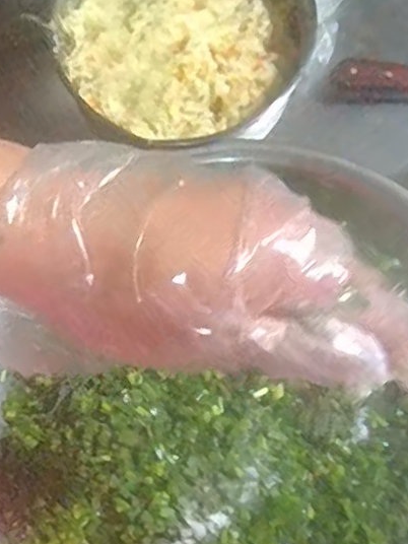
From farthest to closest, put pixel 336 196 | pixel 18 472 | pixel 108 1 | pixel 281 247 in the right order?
pixel 108 1, pixel 336 196, pixel 18 472, pixel 281 247

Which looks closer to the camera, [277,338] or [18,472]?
[277,338]

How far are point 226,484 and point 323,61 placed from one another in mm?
413

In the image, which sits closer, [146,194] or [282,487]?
[146,194]

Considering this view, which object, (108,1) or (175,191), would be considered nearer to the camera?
(175,191)

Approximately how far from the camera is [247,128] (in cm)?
52.2

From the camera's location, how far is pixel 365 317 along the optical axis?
0.220 meters

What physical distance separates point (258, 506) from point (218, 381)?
9.4 cm

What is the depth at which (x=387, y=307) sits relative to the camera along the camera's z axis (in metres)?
0.222

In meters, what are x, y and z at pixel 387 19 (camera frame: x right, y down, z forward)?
(0.179, -0.243, 0.700)

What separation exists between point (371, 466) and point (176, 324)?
12.19 inches

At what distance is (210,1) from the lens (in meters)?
0.581

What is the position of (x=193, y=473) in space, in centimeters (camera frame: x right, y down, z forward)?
(-0.7, 13.8, 43.1)

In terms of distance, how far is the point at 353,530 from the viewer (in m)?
0.433

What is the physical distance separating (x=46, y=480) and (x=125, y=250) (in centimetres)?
27.8

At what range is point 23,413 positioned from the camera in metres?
0.465

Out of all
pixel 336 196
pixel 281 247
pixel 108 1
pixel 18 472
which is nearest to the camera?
pixel 281 247

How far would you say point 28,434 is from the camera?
45.0cm

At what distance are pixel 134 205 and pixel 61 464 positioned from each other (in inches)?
10.83

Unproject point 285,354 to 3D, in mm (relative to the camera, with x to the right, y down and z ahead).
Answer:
(27, 28, 217)

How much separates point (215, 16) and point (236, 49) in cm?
4.3

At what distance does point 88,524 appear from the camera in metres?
0.417

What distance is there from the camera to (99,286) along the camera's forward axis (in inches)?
8.00
